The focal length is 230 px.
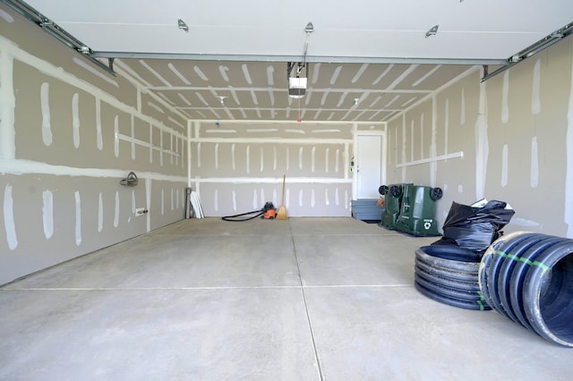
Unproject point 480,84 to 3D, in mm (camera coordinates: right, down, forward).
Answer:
(3012, -1649, 3641)

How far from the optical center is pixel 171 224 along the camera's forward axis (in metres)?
5.69

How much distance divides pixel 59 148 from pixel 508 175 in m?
5.69

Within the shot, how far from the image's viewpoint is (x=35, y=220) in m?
2.46

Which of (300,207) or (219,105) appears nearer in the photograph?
(219,105)

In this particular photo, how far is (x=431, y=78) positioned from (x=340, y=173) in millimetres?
3476

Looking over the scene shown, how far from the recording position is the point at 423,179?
515 centimetres

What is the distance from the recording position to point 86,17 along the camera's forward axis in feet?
7.38

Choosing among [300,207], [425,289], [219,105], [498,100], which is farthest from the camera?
[300,207]

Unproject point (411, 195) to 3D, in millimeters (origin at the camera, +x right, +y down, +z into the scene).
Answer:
(2497, 98, 4684)

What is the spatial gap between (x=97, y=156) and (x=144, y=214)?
150 centimetres

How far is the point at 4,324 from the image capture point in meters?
1.61

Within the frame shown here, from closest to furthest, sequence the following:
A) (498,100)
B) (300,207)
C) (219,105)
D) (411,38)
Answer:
(411,38), (498,100), (219,105), (300,207)

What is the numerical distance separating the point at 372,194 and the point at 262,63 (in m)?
5.13

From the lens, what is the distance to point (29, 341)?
145cm

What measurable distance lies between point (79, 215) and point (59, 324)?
1.87m

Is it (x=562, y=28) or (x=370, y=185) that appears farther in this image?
(x=370, y=185)

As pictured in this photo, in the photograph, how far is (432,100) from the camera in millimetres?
4789

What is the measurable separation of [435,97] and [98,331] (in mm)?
5978

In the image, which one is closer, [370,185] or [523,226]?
[523,226]

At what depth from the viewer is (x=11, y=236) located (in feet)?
7.36

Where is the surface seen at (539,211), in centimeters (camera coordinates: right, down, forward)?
(299, 25, 277)

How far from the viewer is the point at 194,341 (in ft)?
4.76
